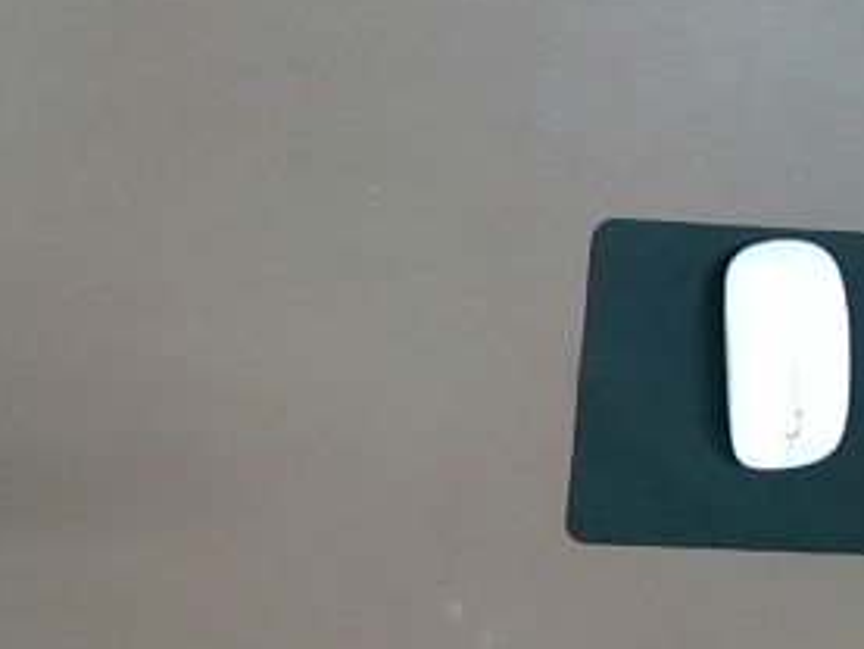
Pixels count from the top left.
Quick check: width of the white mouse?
Approx. 5.8 centimeters

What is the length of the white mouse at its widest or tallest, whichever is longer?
Approx. 10.7 centimeters

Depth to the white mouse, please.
Approx. 56.5 centimeters

